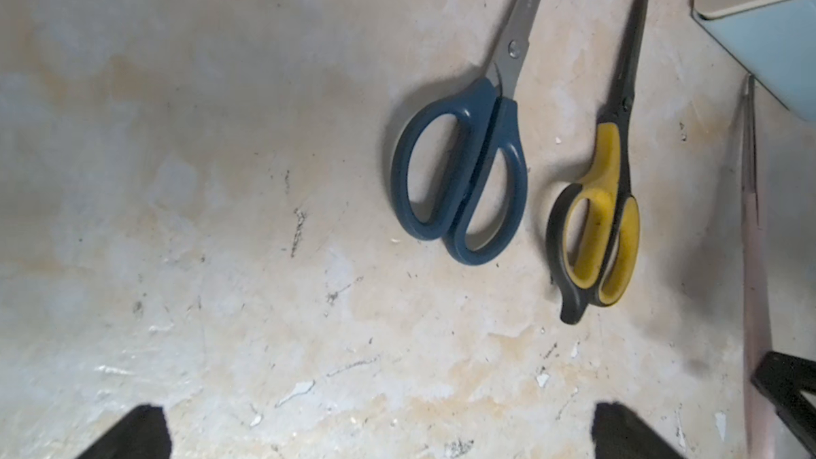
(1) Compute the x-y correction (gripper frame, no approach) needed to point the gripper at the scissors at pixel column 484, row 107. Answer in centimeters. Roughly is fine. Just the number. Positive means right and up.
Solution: [4, 2]
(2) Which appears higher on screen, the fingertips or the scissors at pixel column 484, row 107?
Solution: the scissors at pixel column 484, row 107
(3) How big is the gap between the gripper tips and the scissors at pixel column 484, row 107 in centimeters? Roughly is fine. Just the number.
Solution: 13
